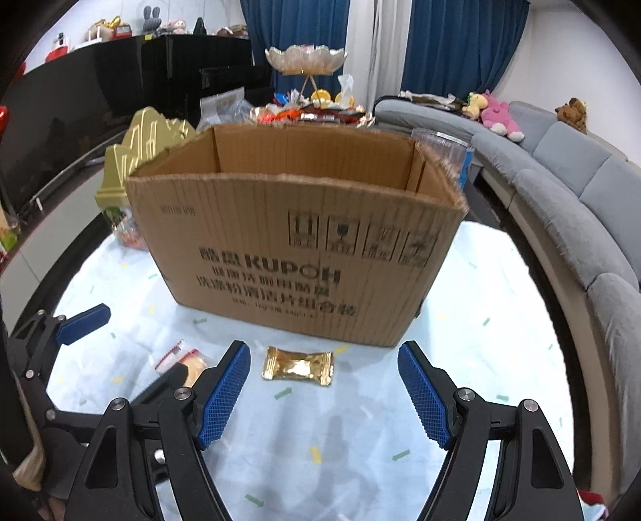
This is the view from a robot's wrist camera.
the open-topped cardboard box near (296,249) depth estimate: 14.6 centimetres
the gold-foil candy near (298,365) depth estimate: 20.0 centimetres
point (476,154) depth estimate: 134.1 centimetres
